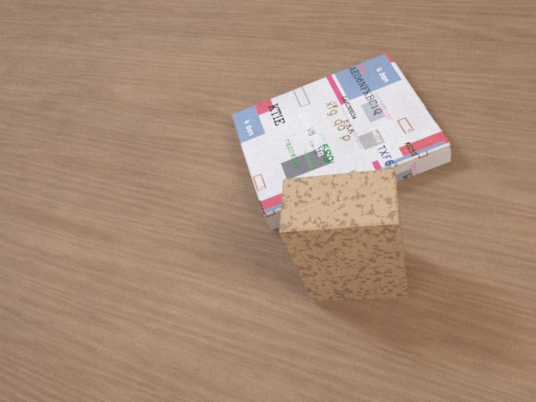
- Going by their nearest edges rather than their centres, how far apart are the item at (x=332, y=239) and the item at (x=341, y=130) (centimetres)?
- 2 cm
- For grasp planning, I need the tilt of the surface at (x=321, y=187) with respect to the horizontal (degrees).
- 0°
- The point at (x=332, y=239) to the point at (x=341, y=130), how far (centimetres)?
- 10 cm
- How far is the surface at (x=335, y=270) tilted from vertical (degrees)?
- 0°
